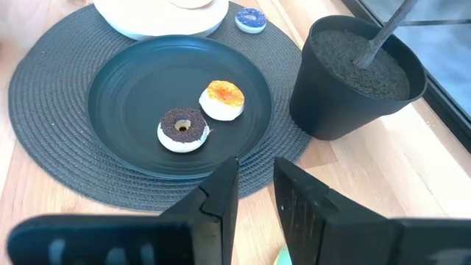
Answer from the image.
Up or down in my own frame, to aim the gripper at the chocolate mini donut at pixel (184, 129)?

down

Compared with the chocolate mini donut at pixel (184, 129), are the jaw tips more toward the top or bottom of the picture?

bottom

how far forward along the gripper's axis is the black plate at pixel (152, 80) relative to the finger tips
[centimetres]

around 19.4 cm

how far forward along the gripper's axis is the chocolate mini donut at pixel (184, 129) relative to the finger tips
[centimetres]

around 13.5 cm

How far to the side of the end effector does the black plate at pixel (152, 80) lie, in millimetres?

110 mm to the left

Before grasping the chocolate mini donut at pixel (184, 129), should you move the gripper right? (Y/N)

N

